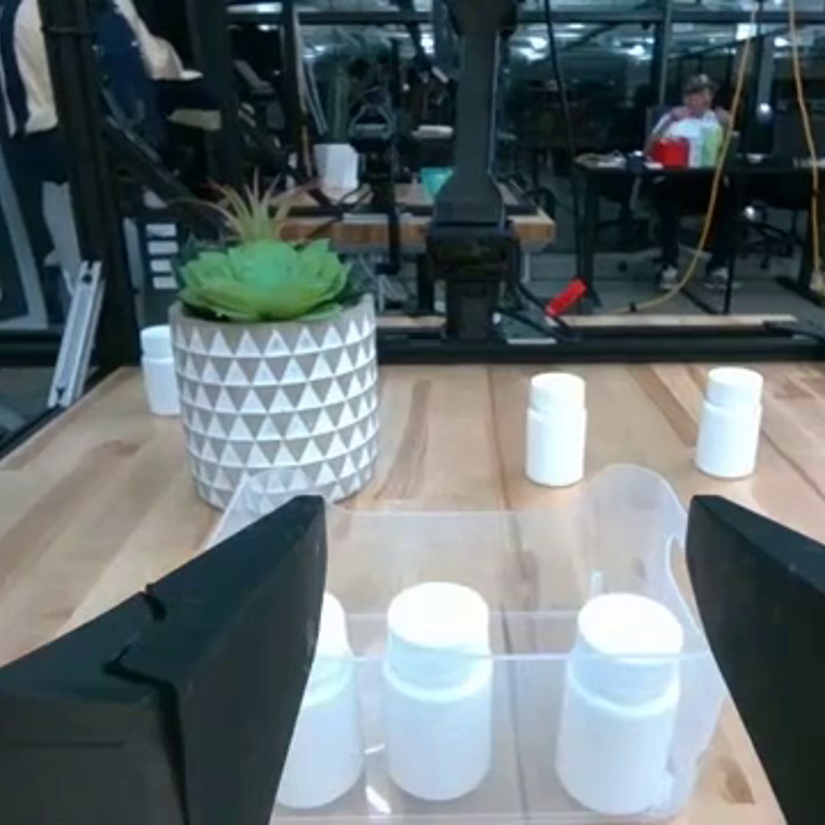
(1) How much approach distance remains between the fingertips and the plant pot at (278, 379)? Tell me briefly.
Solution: 322 mm more.
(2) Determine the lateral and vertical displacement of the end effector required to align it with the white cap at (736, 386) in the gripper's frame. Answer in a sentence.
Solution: Move the gripper 178 mm to the right and 104 mm down.
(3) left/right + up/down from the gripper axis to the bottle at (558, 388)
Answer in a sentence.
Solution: The in-plane displacement from the gripper axis to the bottle at (558, 388) amounts to 57 mm to the right and 105 mm down.
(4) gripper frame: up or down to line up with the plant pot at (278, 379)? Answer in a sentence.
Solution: It's down.
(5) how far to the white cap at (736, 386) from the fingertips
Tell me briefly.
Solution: About 434 mm.
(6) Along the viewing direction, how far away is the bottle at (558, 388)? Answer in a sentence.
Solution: It's roughly 500 mm from the lens.
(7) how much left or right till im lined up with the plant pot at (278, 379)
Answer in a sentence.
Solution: It comes to 115 mm to the left.
